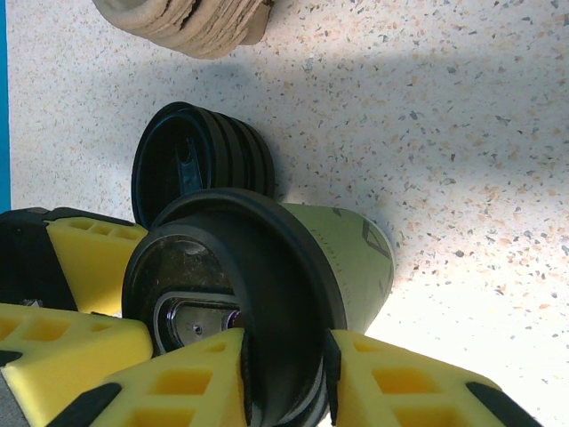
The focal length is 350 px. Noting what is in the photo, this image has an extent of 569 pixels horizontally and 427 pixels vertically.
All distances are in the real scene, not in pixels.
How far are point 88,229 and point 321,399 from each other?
136 millimetres

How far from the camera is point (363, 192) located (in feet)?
0.653

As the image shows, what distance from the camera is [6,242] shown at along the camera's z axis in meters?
0.160

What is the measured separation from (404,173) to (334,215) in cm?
5.8

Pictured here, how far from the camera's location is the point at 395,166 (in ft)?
0.616

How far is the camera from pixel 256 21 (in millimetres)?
200

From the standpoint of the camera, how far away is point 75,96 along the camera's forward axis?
0.363 metres

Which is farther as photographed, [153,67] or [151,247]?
[153,67]

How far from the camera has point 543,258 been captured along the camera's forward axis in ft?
0.508

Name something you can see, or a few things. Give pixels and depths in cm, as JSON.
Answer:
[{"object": "takeout coffee cup", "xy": [351, 258], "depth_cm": 12.3}, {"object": "round black plastic lid", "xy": [268, 258], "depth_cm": 9.5}]

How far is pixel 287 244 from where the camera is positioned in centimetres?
9.7

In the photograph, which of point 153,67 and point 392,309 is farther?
point 153,67

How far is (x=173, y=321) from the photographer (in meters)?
0.114

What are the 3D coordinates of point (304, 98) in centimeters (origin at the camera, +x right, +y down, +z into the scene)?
(1.2, -7.3, 21.4)

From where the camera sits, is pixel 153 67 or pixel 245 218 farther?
pixel 153 67

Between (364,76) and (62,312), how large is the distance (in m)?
0.179

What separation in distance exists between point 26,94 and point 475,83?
49.6 centimetres

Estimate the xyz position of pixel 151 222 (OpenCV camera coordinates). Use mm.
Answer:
(-86, 4, 223)
